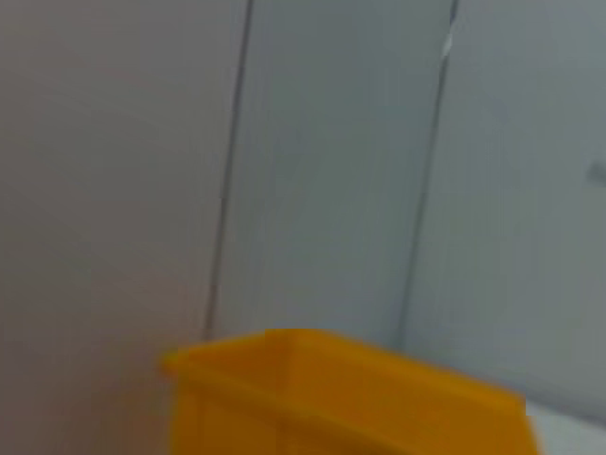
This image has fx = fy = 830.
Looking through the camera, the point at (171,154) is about twenty-three inches away.
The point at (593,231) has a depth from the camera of thirty-four inches.
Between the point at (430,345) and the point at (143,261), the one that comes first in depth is the point at (143,261).
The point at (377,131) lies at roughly thirty-three inches from the camera.
